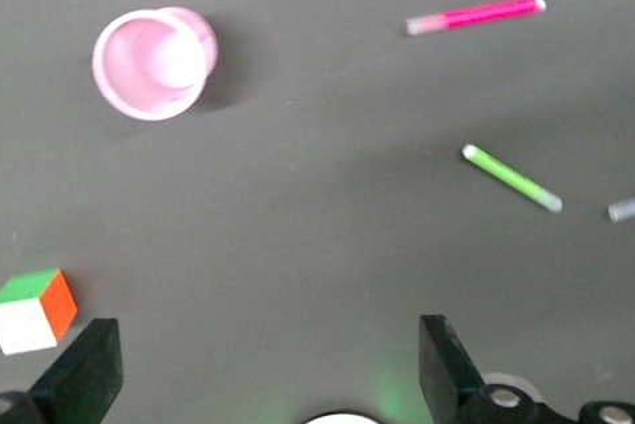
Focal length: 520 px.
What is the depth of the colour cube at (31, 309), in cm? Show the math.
Physical span ≈ 8.7 cm
Endpoints: (20, 276), (44, 348)
Apparent span = √((44 − 20)² + (348 − 276)²) = 76 px
Distance = focal length × physical span / apparent span = 520 × 8.7 / 76 = 59.5 cm
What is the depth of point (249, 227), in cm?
58.4
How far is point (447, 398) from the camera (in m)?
0.12
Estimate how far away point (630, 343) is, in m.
0.65
